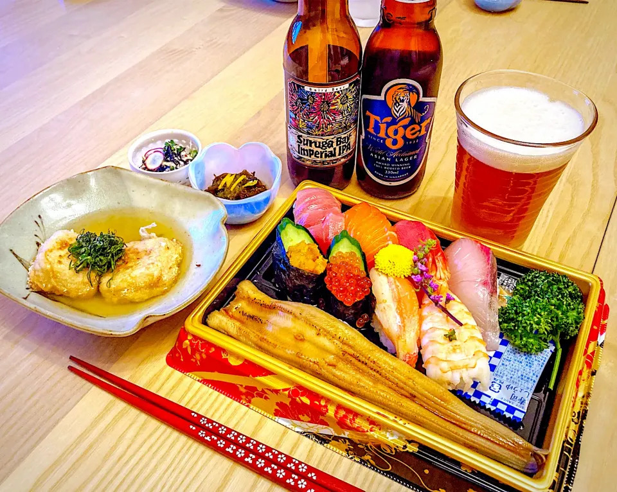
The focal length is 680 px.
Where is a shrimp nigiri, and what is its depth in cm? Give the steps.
Position in the image: (453, 347)
Edges: (425, 295), (482, 389)
Size in the image = √((482 − 425)² + (389 − 295)²) = 110 px
True size ≈ 5.9 cm
Depth = focal length × true size ÷ size in the image = 680 × 5.9 ÷ 110 = 36.5 cm
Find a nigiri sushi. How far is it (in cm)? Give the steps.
Position in the image: (476, 285)
Edges: (462, 237), (495, 348)
Size in the image = √((495 − 462)² + (348 − 237)²) = 116 px
True size ≈ 6.7 cm
Depth = focal length × true size ÷ size in the image = 680 × 6.7 ÷ 116 = 39.3 cm
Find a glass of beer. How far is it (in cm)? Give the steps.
Position in the image: (513, 149)
Edges: (480, 236), (542, 75)
Size in the image = √((542 − 480)² + (236 − 75)²) = 173 px
True size ≈ 10.3 cm
Depth = focal length × true size ÷ size in the image = 680 × 10.3 ÷ 173 = 40.5 cm
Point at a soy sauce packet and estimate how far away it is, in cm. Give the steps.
Position in the image: (510, 379)
Edges: (487, 408), (551, 342)
Size in the image = √((551 − 487)² + (408 − 342)²) = 92 px
True size ≈ 5.0 cm
Depth = focal length × true size ÷ size in the image = 680 × 5.0 ÷ 92 = 37.0 cm
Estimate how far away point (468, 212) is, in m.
0.433
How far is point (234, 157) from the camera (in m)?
0.490
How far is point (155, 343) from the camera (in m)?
0.402
